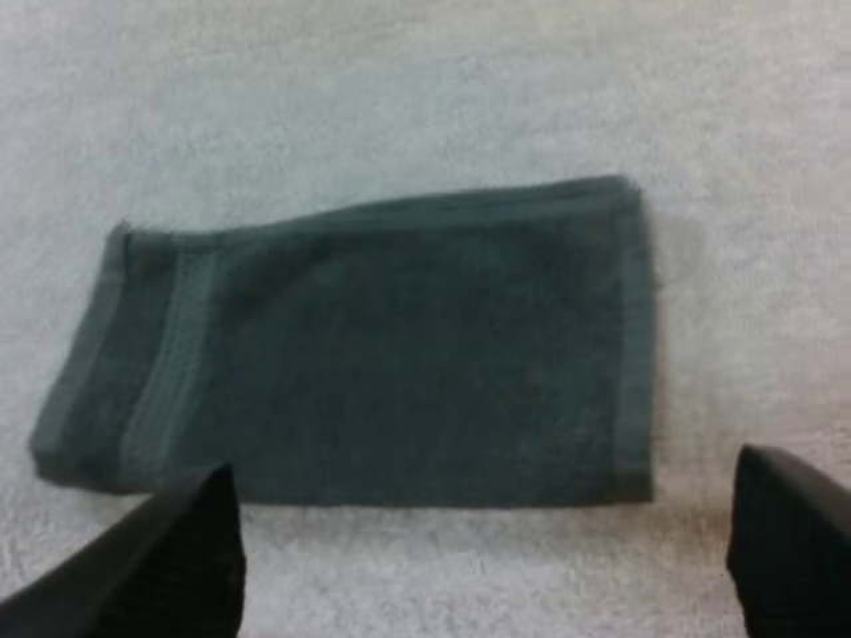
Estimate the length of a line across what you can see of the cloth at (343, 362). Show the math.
Actual span ~ 14.6 cm
Endpoints: (343, 212), (343, 503)
Span in pixels = 503 - 212 = 291 px
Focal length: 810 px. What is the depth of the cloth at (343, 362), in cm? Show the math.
Depth = focal length * actual span / span in pixels = 810 * 14.6 / 291 = 40.6 cm
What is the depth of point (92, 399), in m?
0.423
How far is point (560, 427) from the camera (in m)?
0.348
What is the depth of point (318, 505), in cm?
36.9
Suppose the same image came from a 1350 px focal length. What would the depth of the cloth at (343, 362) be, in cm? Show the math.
Depth = focal length * actual span / span in pixels = 1350 * 14.6 / 291 = 67.7 cm
